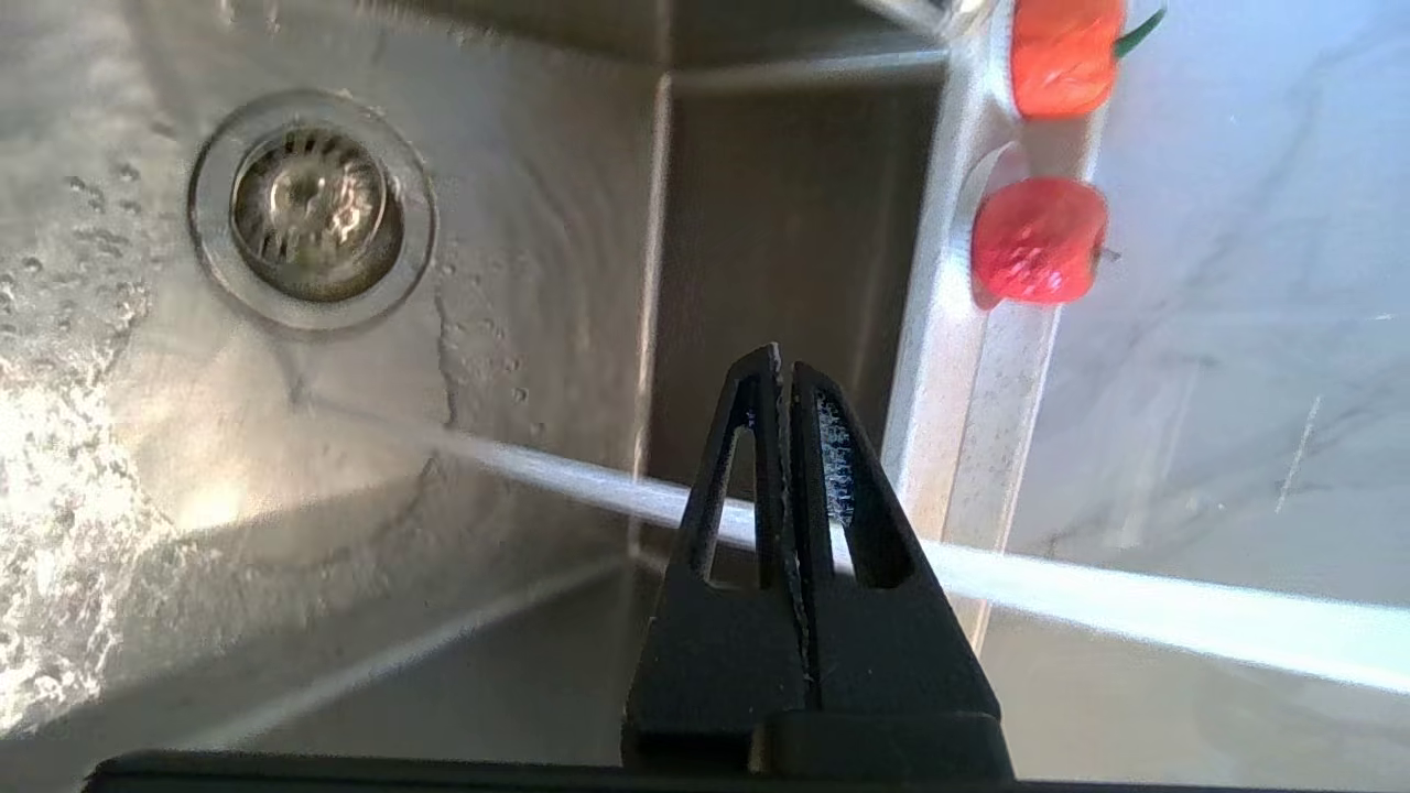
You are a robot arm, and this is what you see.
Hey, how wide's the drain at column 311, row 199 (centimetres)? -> 12.0 centimetres or so.
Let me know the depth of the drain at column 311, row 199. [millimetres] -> Approximately 374 millimetres.
